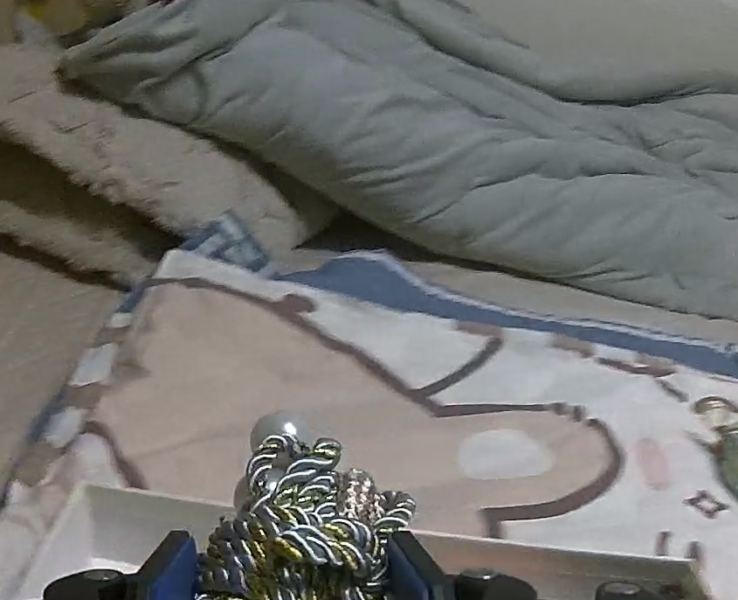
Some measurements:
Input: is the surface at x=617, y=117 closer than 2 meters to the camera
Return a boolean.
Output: True
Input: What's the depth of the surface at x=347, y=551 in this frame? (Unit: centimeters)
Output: 12.9 centimeters.
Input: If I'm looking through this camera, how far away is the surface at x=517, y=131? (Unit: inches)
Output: 28.2 inches.
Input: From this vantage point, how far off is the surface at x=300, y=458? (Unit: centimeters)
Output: 16.3 centimeters.
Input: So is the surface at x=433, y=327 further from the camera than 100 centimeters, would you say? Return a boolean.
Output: False
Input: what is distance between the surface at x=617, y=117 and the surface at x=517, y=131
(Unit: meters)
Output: 0.297 meters.
